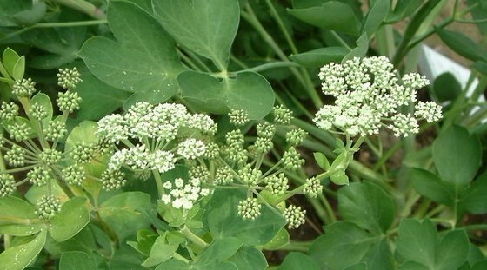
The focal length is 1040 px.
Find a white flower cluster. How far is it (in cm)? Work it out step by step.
Location: (371, 98)
Edge pixels: (323, 91), (440, 107)
Span in pixels = sqrt((440 - 323)**2 + (107 - 91)**2) = 118 px
Physical span ~ 5.7 cm
Distance from the camera = focal length * physical span / span in pixels = 1040 * 5.7 / 118 = 50.2 cm
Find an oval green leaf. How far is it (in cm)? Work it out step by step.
Location: (70, 220)
Edge pixels: (53, 238), (85, 198)
Span in pixels = sqrt((85 - 53)**2 + (238 - 198)**2) = 51 px
Physical span ~ 2.6 cm
Distance from the camera = focal length * physical span / span in pixels = 1040 * 2.6 / 51 = 53.0 cm
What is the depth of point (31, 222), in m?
0.53
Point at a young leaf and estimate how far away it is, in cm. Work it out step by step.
Location: (228, 93)
Edge pixels: (180, 86), (273, 99)
Span in pixels = sqrt((273 - 180)**2 + (99 - 86)**2) = 94 px
Physical span ~ 5.0 cm
Distance from the camera = focal length * physical span / span in pixels = 1040 * 5.0 / 94 = 55.3 cm
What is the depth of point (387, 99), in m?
0.49
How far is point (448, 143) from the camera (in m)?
0.68
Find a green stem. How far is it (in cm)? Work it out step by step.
Location: (282, 55)
Edge pixels: (245, 4), (322, 105)
Span in pixels = sqrt((322 - 245)**2 + (105 - 4)**2) = 127 px
Physical span ~ 8.9 cm
Distance from the camera = focal length * physical span / span in pixels = 1040 * 8.9 / 127 = 72.9 cm
